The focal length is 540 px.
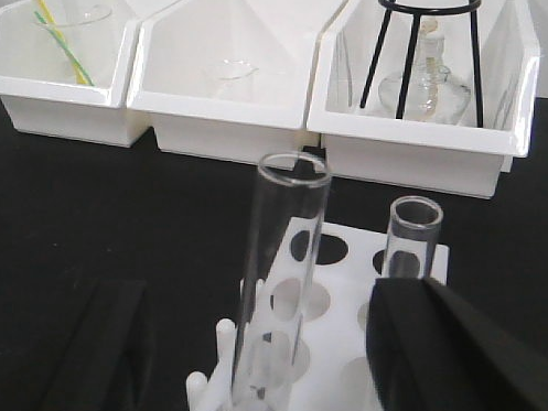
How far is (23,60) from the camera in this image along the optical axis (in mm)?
520

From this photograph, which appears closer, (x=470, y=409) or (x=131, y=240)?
(x=470, y=409)

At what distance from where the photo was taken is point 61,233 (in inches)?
15.89

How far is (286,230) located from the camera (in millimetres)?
123

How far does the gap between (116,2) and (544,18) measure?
1.524 ft

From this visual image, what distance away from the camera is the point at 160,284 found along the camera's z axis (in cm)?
35.6

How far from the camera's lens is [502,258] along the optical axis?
1.234ft

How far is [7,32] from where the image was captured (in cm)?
50.2

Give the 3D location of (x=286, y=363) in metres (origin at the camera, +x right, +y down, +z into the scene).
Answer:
(0.003, 0.040, 0.144)

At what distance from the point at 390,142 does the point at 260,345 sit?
0.994ft

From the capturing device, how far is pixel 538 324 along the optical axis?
32.9 cm

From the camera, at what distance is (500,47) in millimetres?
500

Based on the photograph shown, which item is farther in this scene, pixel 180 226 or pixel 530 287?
pixel 180 226

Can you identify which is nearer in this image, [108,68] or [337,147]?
[337,147]

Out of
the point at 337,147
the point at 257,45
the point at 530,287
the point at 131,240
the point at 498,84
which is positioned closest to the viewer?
the point at 530,287

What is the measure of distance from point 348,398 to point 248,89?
1.204 feet

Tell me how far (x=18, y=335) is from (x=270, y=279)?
0.252m

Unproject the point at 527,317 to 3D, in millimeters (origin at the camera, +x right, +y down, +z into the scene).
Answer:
(149, 66, 333)

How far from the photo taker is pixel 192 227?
0.406 metres

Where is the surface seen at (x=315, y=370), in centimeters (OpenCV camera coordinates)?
(1.4, 5.4, 18.5)

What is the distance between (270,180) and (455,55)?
42.6cm

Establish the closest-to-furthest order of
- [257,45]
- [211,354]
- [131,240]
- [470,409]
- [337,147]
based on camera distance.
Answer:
[470,409] < [211,354] < [131,240] < [337,147] < [257,45]

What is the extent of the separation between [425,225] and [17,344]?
0.845 feet
